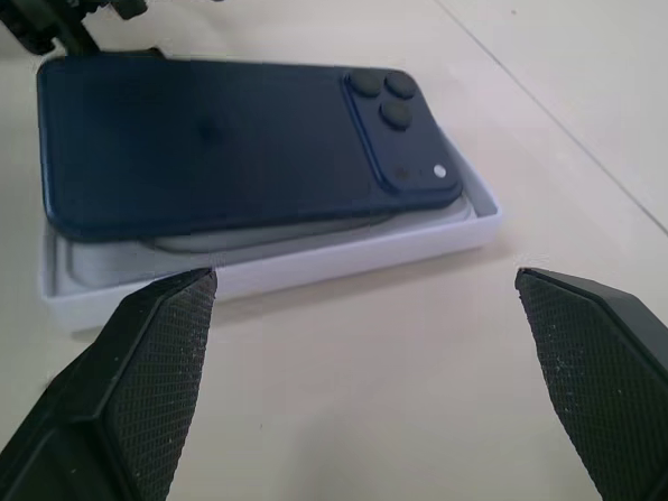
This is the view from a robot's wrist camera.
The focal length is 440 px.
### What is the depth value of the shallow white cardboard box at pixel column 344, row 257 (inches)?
6.9 inches

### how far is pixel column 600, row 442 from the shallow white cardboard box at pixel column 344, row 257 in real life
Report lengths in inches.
4.5 inches

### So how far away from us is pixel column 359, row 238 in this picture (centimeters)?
18.8 centimeters

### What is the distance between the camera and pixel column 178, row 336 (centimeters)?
7.7 centimeters

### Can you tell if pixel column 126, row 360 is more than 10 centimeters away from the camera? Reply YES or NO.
NO

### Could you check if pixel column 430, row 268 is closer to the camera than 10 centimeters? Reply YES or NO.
NO

